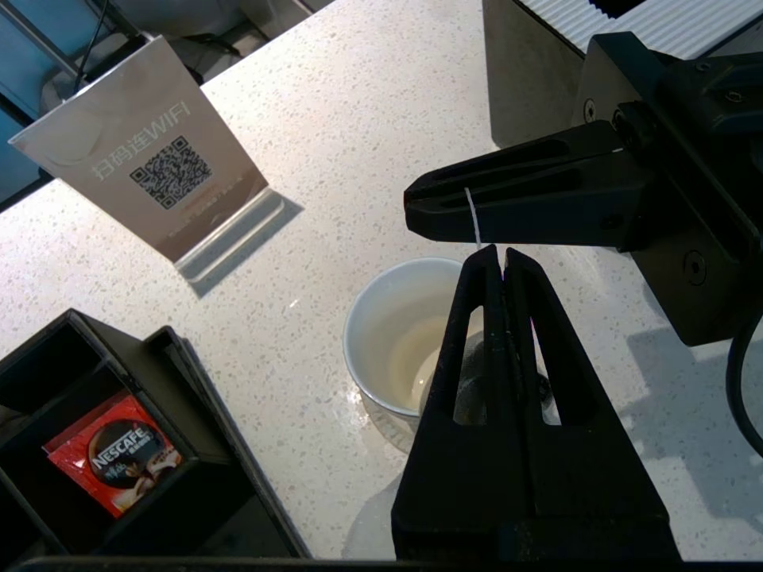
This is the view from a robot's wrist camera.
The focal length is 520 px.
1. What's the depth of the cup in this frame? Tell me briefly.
Estimated at 322 millimeters.
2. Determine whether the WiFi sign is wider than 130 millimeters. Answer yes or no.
No
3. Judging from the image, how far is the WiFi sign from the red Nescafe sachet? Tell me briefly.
184 millimeters or so.
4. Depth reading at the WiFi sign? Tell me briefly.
Approximately 349 millimeters.
